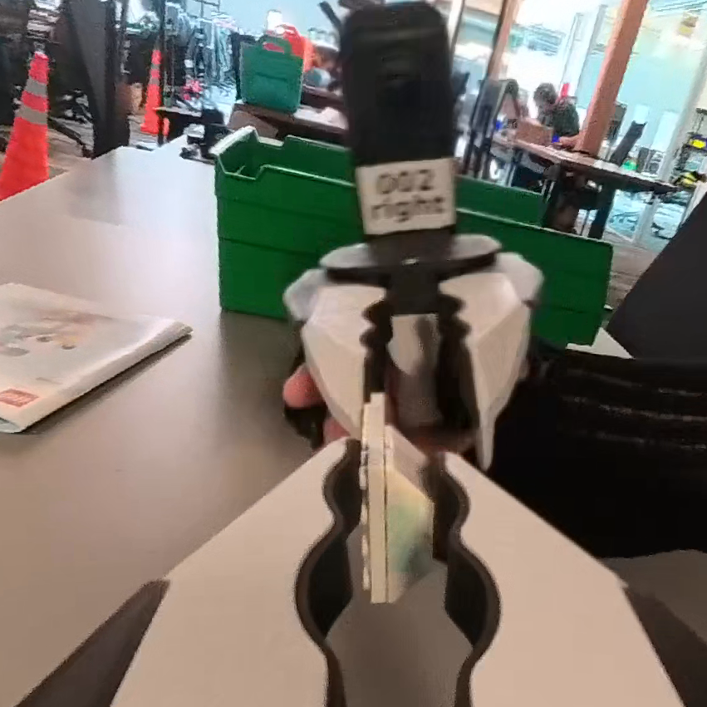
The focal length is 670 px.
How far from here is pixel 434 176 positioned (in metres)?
0.304

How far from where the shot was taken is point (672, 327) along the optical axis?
3.456 ft

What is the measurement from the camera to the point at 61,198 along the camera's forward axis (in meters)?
1.017

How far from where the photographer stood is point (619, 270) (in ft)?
16.450

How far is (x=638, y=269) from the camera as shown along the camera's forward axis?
5053 mm

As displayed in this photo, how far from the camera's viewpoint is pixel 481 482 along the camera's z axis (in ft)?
0.381

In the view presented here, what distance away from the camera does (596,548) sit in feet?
1.009
